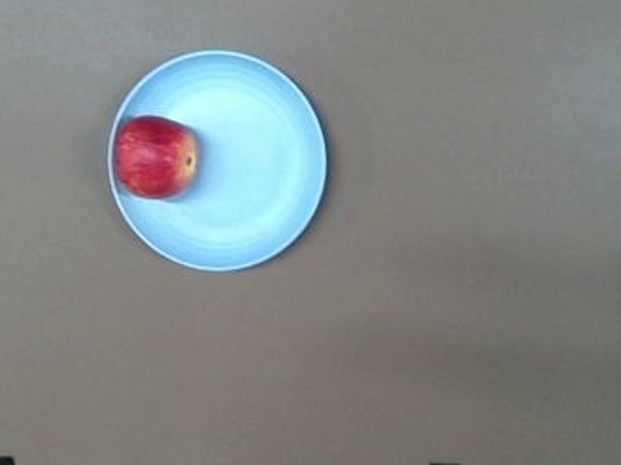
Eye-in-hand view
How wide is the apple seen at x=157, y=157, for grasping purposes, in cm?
7.3 cm
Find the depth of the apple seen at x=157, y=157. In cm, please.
58.5 cm
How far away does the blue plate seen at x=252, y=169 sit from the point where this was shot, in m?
0.651 m
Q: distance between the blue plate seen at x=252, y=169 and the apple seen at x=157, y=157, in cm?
10.2 cm
